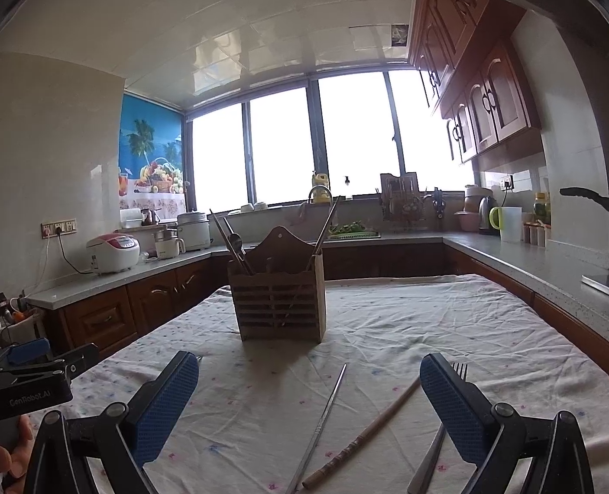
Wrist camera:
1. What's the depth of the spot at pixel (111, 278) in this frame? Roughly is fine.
101 centimetres
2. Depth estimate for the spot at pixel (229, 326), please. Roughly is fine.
49 centimetres
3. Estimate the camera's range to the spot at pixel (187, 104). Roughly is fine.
232 centimetres
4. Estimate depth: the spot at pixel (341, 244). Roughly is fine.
145 centimetres
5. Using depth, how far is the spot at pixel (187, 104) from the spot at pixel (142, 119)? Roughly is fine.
64 centimetres
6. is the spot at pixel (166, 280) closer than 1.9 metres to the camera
yes
